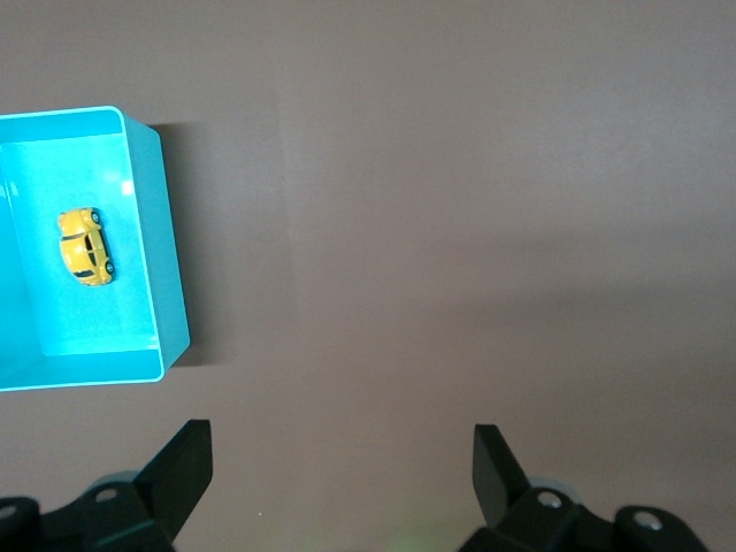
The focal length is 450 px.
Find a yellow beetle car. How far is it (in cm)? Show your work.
Pixel: (86, 246)
Edge pixels: (73, 211), (93, 285)
Size in the image = √((93 - 73)² + (285 - 211)²) = 77 px
True size ≈ 10.1 cm
Distance from the camera = focal length × true size / size in the image = 450 × 10.1 / 77 = 59.0 cm
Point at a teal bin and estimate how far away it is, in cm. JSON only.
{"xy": [161, 253], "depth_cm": 56.1}
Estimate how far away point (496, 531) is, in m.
0.088
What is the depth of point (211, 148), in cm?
58.6
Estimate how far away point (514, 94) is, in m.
0.566
